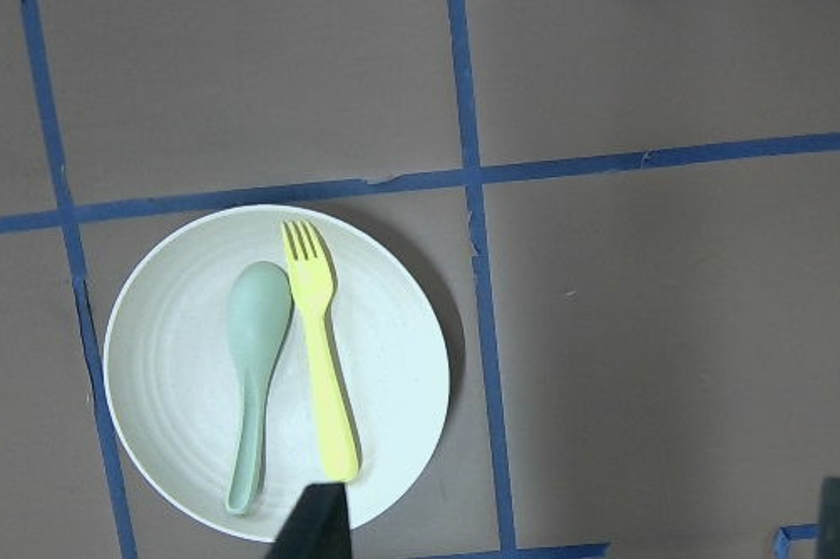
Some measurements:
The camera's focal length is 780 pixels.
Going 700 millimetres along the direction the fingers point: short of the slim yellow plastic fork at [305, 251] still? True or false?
false
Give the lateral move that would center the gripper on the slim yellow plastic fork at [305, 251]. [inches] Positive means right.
-5.7
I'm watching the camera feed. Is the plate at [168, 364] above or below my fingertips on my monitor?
above
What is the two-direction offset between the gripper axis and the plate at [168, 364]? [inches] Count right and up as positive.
[-9.1, -2.1]
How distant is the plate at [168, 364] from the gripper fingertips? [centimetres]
37.8
